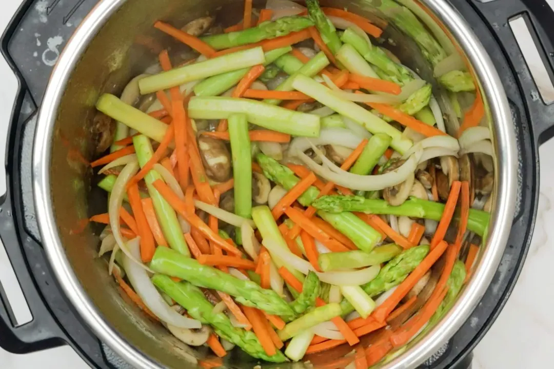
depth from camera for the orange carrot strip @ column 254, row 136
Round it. 16 inches
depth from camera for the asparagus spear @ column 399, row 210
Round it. 15 inches
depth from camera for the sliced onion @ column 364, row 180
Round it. 15 inches
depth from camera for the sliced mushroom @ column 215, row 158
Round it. 16 inches
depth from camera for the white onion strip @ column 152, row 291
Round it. 15 inches
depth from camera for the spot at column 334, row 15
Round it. 16 inches
